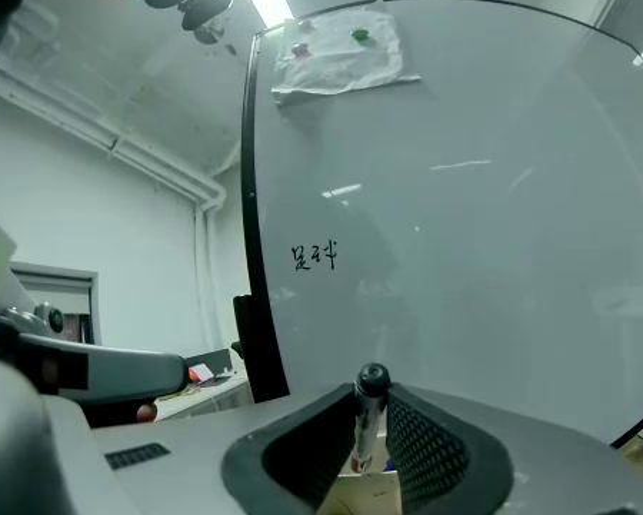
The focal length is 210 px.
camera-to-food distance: food not visible
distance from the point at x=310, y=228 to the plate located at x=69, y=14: not in the image
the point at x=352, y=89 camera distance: 253 millimetres
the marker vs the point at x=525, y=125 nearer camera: the marker
